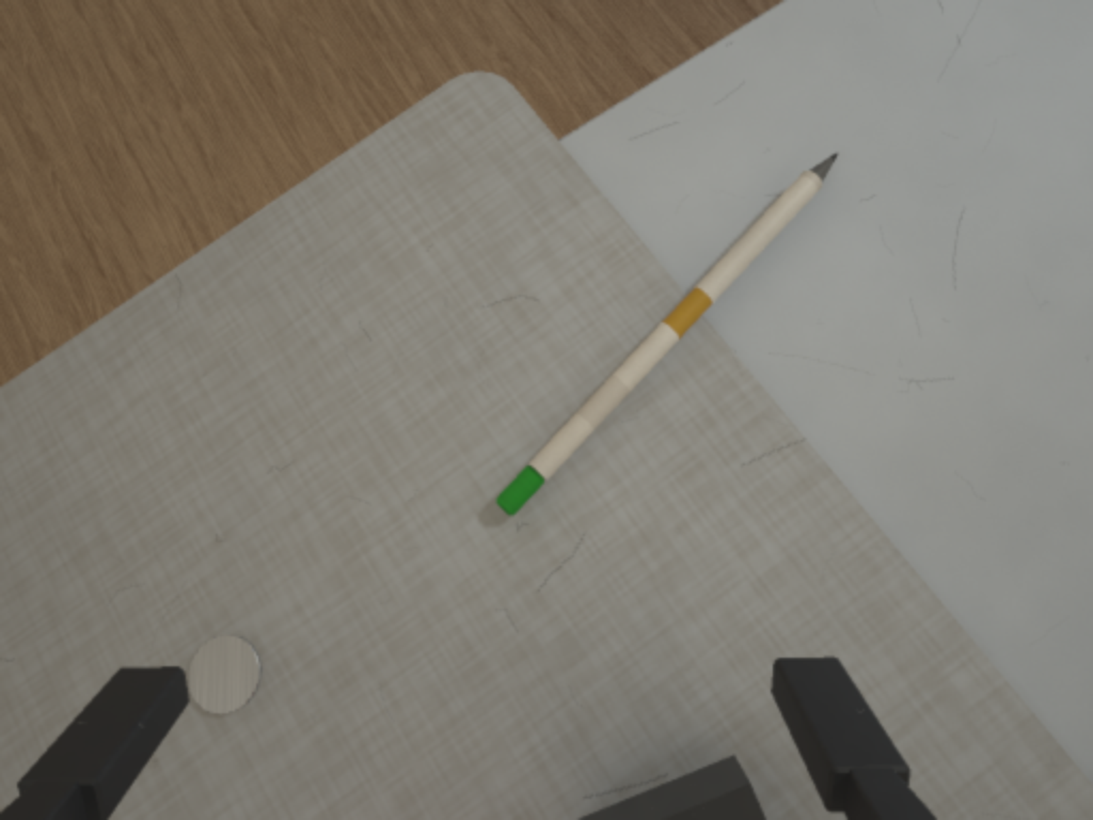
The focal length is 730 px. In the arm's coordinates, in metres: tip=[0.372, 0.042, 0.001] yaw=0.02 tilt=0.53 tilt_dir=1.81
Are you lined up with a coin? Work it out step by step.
Coin: pixel (225, 673)
Spot straight below the gripper: (549, 639)
Offset right in the image ≈ -0.093 m
Offset up in the image ≈ -0.008 m
Image right, in the arm's axes = (cos(yaw), sin(yaw)) = (cos(0.02), sin(0.02)) = (1.000, 0.020)
Image up, in the arm's axes = (-sin(yaw), cos(yaw)) = (-0.020, 1.000)
Move = offset right × image right + offset up × image up = -0.093 × (1.000, 0.020) + (-0.008) × (-0.020, 1.000) = (-0.093, -0.010) m
Goal = tip + move = (0.372, 0.042) + (-0.093, -0.010) = (0.279, 0.032) m
Distance to move = √((-0.093)² + (-0.010)²) = 0.094 m
Lined up (within 0.02 m)? 0.094 ≥ 0.02, so no
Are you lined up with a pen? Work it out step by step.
Pen: pixel (662, 338)
Spot straight below the gripper: (549, 639)
Offset right in the image ≈ 0.035 m
Offset up in the image ≈ 0.083 m
Image right, in the arm's axes = (cos(yaw), sin(yaw)) = (cos(0.02), sin(0.02)) = (1.000, 0.020)
Image up, in the arm's axes = (-sin(yaw), cos(yaw)) = (-0.020, 1.000)
Move = offset right × image right + offset up × image up = 0.035 × (1.000, 0.020) + 0.083 × (-0.020, 1.000) = (0.033, 0.084) m
Goal = tip + move = (0.372, 0.042) + (0.033, 0.084) = (0.405, 0.126) m
Distance to move = √(0.033² + 0.084²) = 0.090 m
Lined up (within 0.02 m)? 0.090 ≥ 0.02, so no
